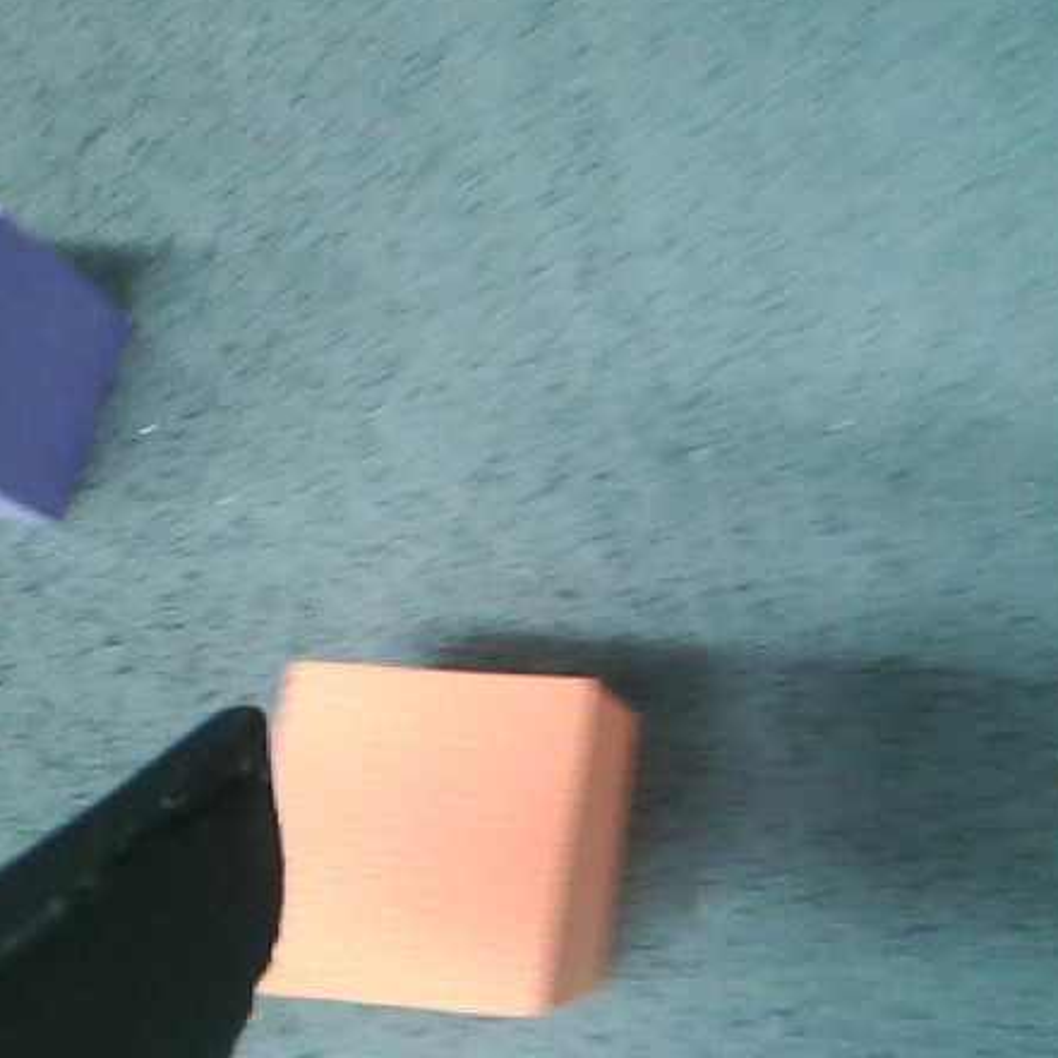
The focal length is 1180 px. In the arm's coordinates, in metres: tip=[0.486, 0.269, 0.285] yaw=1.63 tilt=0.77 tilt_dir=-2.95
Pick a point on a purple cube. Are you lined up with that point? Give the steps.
Purple cube: pixel (10, 339)
Where the gripper would land if it went straight down: (785, 879)
Gap right in the picture ≈ -0.173 m
Gap up in the picture ≈ 0.121 m
Picture right, in the arm's axes = (cos(yaw), sin(yaw)) = (cos(1.63), sin(1.63)) = (-0.059, 0.998)
Picture up, in the arm's axes = (-sin(yaw), cos(yaw)) = (-0.998, -0.059)
Move = gap right * picture right + gap up * picture up = -0.173 * (-0.059, 0.998) + 0.121 * (-0.998, -0.059) = (-0.111, -0.180) m
New position = tip + move = (0.486, 0.269) + (-0.111, -0.180) = (0.375, 0.089) m
Length of the move = sqrt((-0.111)^2 + (-0.180)^2) = 0.211 m
Lined up (within 0.02 m)? 0.211 >= 0.02, so no
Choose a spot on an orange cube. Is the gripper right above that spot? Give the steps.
Orange cube: pixel (454, 804)
Where the gripper would land if it went straight down: (785, 879)
Gap right in the picture ≈ -0.056 m
Gap up in the picture ≈ 0.011 m
Picture right, in the arm's axes = (cos(yaw), sin(yaw)) = (cos(1.63), sin(1.63)) = (-0.059, 0.998)
Picture up, in the arm's axes = (-sin(yaw), cos(yaw)) = (-0.998, -0.059)
Move = gap right * picture right + gap up * picture up = -0.056 * (-0.059, 0.998) + 0.011 * (-0.998, -0.059) = (-0.008, -0.057) m
New position = tip + move = (0.486, 0.269) + (-0.008, -0.057) = (0.478, 0.212) m
Length of the move = sqrt((-0.008)^2 + (-0.057)^2) = 0.058 m
Lined up (within 0.02 m)? 0.058 >= 0.02, so no
